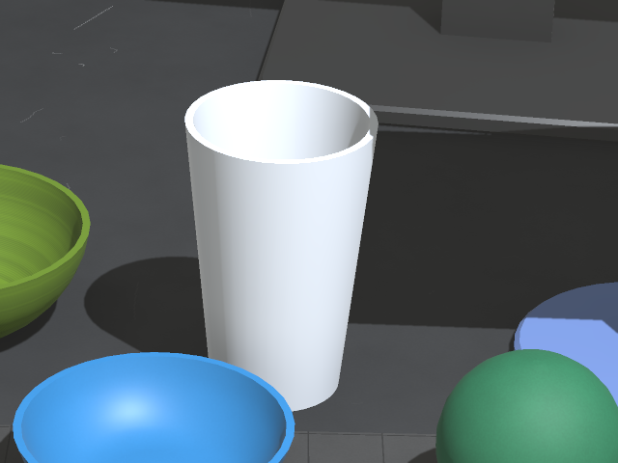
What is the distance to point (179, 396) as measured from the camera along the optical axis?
960mm

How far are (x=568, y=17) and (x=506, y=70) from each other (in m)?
0.08

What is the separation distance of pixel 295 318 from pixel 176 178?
0.21 meters

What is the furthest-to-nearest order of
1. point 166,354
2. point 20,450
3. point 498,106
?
point 498,106 > point 166,354 > point 20,450

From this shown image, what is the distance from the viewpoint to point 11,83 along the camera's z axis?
1.24m

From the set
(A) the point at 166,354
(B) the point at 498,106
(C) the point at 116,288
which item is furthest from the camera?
(B) the point at 498,106

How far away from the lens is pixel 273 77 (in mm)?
1227

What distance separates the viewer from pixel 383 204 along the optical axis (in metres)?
1.14

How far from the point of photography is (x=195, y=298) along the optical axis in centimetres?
105.6

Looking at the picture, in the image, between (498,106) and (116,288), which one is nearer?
(116,288)

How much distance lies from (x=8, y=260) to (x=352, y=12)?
0.31 meters

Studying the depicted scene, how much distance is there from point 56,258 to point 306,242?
0.478 ft

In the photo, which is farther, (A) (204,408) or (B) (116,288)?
(B) (116,288)

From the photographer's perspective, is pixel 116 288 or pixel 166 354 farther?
pixel 116 288

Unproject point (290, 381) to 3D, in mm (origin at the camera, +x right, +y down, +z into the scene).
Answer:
(-7, 57, 973)

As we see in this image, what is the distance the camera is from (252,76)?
1252 mm

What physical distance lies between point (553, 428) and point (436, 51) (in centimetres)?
41.9

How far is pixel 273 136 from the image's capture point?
3.238 feet

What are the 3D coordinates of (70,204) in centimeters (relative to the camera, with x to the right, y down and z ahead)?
(-9.7, -1.1, 104.2)

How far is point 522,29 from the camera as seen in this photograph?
1.27m

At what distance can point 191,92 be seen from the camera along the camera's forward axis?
1.23 metres

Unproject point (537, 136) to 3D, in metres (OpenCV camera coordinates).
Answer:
(0.107, -0.044, 1.200)

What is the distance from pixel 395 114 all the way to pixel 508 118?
0.05m
